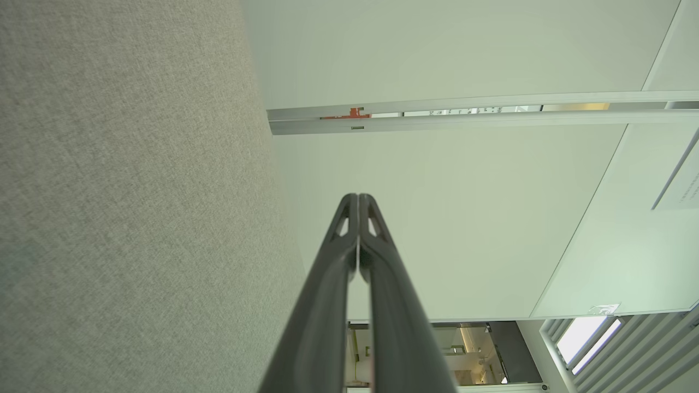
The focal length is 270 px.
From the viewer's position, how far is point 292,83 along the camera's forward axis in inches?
26.81

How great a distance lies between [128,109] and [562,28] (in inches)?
31.58

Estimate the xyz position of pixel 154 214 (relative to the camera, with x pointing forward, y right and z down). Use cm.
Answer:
(17.6, -13.3, 1.8)

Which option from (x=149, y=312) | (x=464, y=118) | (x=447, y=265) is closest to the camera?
(x=149, y=312)

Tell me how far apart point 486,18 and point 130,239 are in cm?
72.7

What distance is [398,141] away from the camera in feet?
2.463

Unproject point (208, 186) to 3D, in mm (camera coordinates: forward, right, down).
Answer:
(236, -126, -1)

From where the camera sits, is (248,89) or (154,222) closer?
(154,222)

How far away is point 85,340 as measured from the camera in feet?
0.427

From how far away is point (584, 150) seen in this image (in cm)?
72.9

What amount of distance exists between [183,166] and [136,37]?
0.091 m

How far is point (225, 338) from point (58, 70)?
24.1 cm

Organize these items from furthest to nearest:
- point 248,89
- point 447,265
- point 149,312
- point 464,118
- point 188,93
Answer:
point 447,265
point 464,118
point 248,89
point 188,93
point 149,312

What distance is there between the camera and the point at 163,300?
0.181 metres

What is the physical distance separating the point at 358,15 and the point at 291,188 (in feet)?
1.707

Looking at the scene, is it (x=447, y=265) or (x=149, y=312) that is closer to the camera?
(x=149, y=312)

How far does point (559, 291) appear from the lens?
3.477ft

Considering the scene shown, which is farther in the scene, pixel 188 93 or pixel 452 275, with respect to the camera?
pixel 452 275

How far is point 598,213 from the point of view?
33.41 inches

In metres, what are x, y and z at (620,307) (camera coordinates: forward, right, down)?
(1.104, 1.189, 0.529)

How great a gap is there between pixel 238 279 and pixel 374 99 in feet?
1.824

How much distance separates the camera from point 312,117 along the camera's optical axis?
73.1 cm

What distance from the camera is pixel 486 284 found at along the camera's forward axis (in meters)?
1.058
